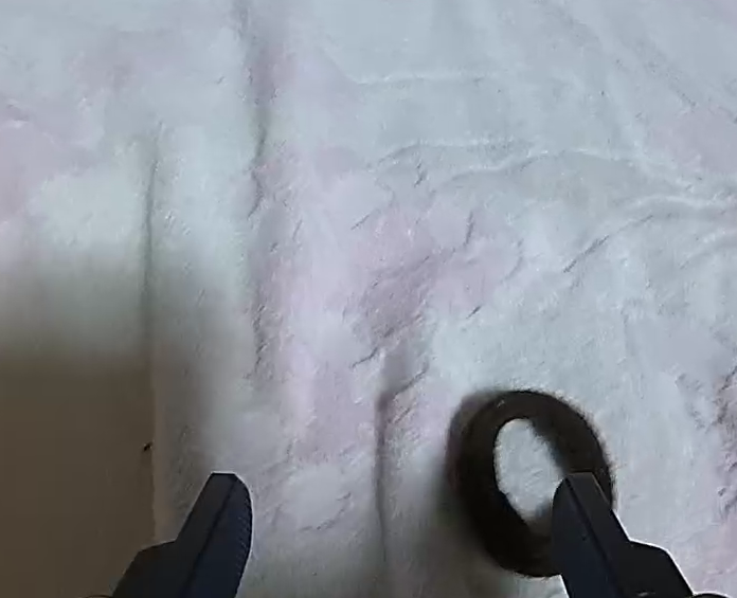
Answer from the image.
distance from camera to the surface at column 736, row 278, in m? 0.205
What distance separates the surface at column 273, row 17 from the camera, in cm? 29.0
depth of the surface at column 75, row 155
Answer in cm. 22.1
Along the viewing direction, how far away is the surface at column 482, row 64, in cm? 27.5
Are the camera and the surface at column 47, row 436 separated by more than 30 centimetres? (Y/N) N.
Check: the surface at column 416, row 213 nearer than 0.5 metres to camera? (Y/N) Y.
